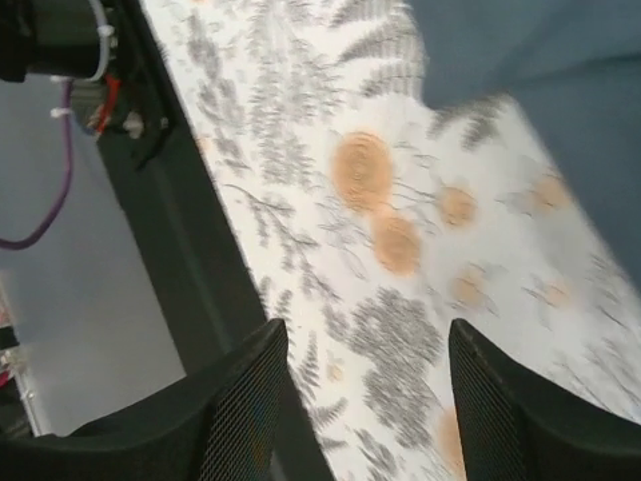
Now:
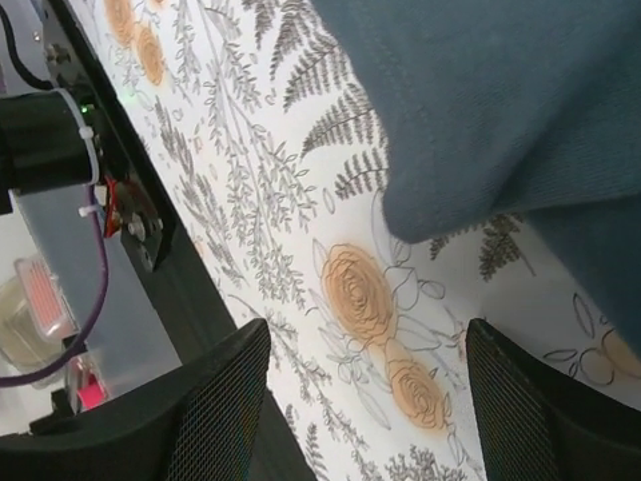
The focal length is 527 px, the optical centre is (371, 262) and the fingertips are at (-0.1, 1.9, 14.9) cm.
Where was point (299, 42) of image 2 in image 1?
out of view
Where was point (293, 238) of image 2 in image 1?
[311, 130]
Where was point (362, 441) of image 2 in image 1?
[335, 295]
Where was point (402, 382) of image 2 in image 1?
[385, 237]
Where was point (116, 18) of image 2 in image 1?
out of view
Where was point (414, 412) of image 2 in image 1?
[390, 260]
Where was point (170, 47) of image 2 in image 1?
out of view
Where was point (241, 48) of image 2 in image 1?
out of view
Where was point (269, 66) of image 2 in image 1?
out of view
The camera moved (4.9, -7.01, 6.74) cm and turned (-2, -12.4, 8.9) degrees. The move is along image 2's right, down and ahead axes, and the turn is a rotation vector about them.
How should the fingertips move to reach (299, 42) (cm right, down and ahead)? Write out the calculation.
Match in image 1: out of view, so can't triangulate
Estimated depth ≈ 17.3 cm
Right of the camera = (x − centre x) × depth / focal length = (299 − 371) × 17.3 / 527 = -2.4 cm
Down from the camera = (y − centre y) × depth / focal length = (42 − 262) × 17.3 / 527 = -7.2 cm
Offset = (right, down, depth) − fingertips = (-2.4, -7.2, 17.3) − (-0.1, 1.9, 14.9) = (-2.3, -9.1, 2.4) cm
Between the fingers? no
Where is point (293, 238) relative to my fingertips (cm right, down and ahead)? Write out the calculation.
Match in image 1: (311, 130)
Lens distortion: small
With the camera's turn undone = (311, 130) rotated by (2, 12.4, -8.9) degrees = (404, 113)
Disparity in y = 113 − 238 = -125 px
Pixels from centre = 113 − 262 = -149 px
Depth = (focal length × move down − pixels from centre × move ahead) / disparity = (527 × (-7.01) − (-149) × 6.74) / (-125) = (-3694.27 − (-1004.26)) / (-125) = -2690.01 / (-125) = 21.5 cm
Right of the camera = (x − centre x) × depth / focal length = (293 − 371) × 21.5 / 527 = -3.2 cm
Down from the camera = (y − centre y) × depth / focal length = (238 − 262) × 21.5 / 527 = -1.0 cm
Offset = (right, down, depth) − fingertips = (-3.2, -1.0, 21.5) − (-0.1, 1.9, 14.9) = (-3.1, -2.9, 6.6) cm
Between the fingers? no
